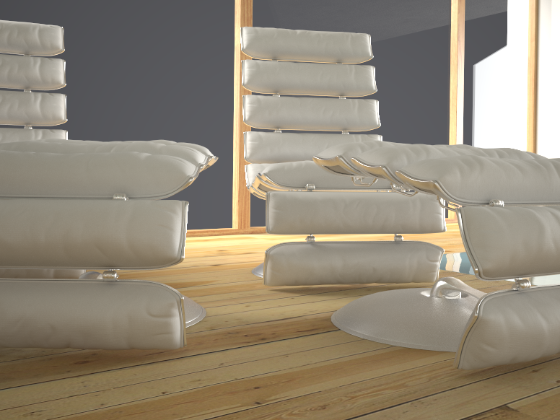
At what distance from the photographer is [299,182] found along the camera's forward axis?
6.46 feet

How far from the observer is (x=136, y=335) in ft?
3.96

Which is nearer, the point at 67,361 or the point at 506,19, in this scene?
the point at 67,361

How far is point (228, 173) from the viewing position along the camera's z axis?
145 inches

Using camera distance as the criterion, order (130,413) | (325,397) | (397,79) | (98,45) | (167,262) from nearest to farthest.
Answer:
(130,413) → (325,397) → (167,262) → (98,45) → (397,79)

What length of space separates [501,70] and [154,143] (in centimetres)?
420

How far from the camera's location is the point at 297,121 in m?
2.55

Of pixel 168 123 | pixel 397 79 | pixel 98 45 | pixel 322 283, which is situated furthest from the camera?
pixel 397 79

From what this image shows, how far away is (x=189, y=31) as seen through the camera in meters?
3.48

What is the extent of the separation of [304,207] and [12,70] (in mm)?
1419

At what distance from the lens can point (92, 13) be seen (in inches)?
125

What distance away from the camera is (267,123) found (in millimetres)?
2540

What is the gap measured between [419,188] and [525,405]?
448 mm

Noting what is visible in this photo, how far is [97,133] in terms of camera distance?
3237 mm

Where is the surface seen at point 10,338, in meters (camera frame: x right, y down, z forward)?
(-0.50, 0.24, 1.21)

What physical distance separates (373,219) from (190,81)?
192cm

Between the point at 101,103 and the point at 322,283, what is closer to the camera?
the point at 322,283

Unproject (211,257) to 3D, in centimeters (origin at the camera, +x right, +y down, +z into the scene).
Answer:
(-28, 20, 271)

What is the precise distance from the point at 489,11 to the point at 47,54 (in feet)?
11.7

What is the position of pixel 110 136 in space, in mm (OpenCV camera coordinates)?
(-862, -373, 3272)

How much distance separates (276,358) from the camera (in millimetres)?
1244

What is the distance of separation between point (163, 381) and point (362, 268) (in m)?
0.95

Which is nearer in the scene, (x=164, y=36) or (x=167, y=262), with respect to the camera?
(x=167, y=262)
